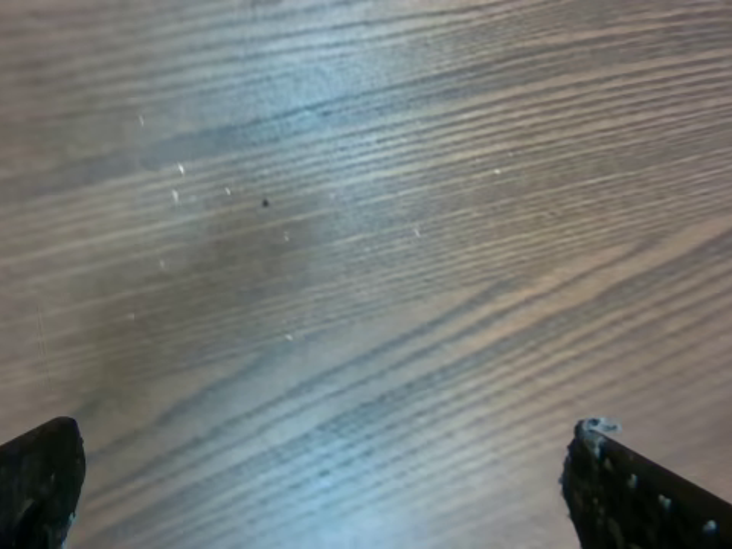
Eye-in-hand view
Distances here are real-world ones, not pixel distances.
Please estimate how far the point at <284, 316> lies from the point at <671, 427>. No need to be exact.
20 cm
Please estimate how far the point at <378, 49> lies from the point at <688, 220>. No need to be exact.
16 cm
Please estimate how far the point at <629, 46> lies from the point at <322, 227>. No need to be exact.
15 cm
